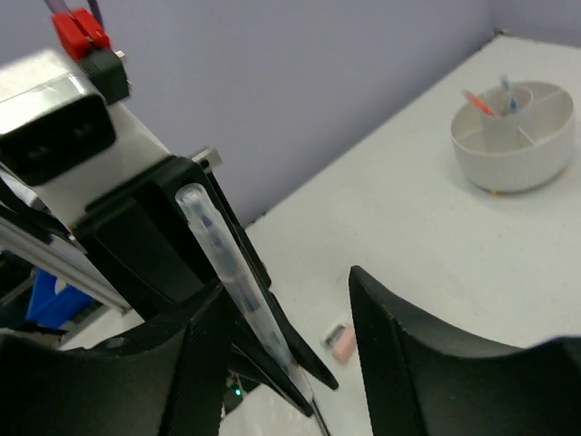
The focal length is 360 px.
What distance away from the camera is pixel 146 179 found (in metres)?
0.16

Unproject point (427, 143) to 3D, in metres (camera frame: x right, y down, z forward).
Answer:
(0.242, -0.151, 0.667)

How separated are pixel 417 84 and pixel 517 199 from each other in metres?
0.41

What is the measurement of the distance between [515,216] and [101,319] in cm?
86.2

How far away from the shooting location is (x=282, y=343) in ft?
0.50

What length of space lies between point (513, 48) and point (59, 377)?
0.89m

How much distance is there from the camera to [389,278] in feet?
1.74

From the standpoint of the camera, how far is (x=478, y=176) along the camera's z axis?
51.2 cm

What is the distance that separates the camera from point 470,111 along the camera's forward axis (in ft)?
1.72

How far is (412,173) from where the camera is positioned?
0.64 meters

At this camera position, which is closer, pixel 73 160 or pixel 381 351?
pixel 381 351

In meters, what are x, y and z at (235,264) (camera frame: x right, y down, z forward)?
(-0.020, 0.013, 0.116)

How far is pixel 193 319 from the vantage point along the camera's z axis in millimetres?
89

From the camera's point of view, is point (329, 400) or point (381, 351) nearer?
point (381, 351)

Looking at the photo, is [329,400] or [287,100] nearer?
[329,400]

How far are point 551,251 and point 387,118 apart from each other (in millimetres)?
485

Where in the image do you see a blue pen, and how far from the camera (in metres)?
[511,99], 0.437 metres

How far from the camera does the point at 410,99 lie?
819 mm
